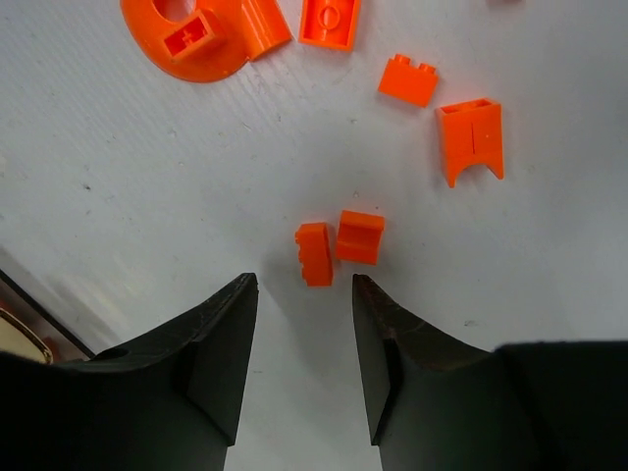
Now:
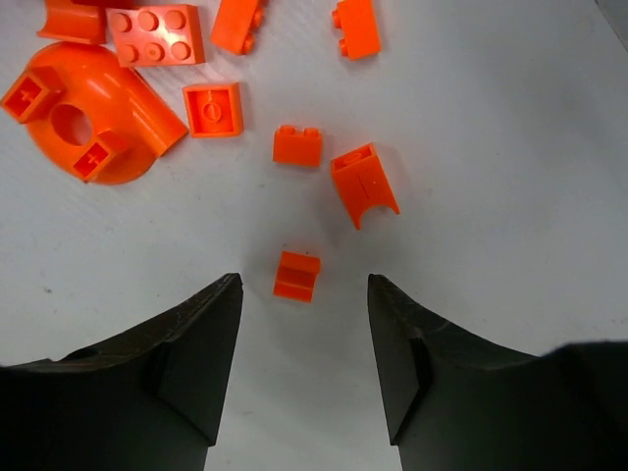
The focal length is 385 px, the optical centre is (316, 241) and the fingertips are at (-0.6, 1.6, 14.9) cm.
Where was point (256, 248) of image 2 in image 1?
[323, 193]
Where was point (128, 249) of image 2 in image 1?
[185, 160]
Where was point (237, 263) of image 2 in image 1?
[298, 206]
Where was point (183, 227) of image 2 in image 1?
[253, 148]
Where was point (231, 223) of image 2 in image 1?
[305, 156]
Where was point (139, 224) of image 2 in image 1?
[206, 133]
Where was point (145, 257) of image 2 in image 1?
[201, 173]
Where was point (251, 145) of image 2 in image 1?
[355, 71]
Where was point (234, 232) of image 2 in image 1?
[305, 168]
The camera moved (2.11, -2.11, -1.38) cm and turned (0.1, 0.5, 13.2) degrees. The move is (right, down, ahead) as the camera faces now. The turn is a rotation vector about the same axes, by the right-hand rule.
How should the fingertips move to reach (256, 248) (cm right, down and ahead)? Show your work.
Match in image 1: (323, 193)
Lens distortion: small
Without the rotation = (323, 193) rotated by (-0.1, -0.5, -13.2) degrees = (309, 194)
Disparity in y = 194 - 248 = -54 px
Pixels from centre = 194 - 241 = -47 px
Depth = (focal length * move down - pixels from centre * move ahead) / disparity = (385 * (-2.11) - (-47) * (-1.38)) / (-54) = (-812.35 - 64.86) / (-54) = -877.21 / (-54) = 16.2 cm
Right of the camera = (x - centre x) * depth / focal length = (256 - 316) * 16.2 / 385 = -2.5 cm
Down from the camera = (y - centre y) * depth / focal length = (248 - 241) * 16.2 / 385 = 0.3 cm
Offset = (right, down, depth) - fingertips = (-2.5, 0.3, 16.2) - (-0.6, 1.6, 14.9) = (-1.9, -1.3, 1.3) cm
Would closing now pinch that exact spot? no
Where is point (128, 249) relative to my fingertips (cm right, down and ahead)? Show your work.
Match in image 1: (185, 160)
Lens distortion: small
Without the rotation = (185, 160) rotated by (-0.1, -0.5, -13.2) degrees = (166, 193)
Disparity in y = 193 - 249 = -56 px
Pixels from centre = 193 - 241 = -48 px
Depth = (focal length * move down - pixels from centre * move ahead) / disparity = (385 * (-2.11) - (-48) * (-1.38)) / (-56) = (-812.35 - 66.24) / (-56) = -878.59 / (-56) = 15.7 cm
Right of the camera ≈ -7.8 cm
Down from the camera ≈ 0.4 cm
Offset = (right, down, depth) - fingertips = (-7.8, 0.4, 15.7) - (-0.6, 1.6, 14.9) = (-7.2, -1.2, 0.8) cm
Would closing now pinch that exact spot? no
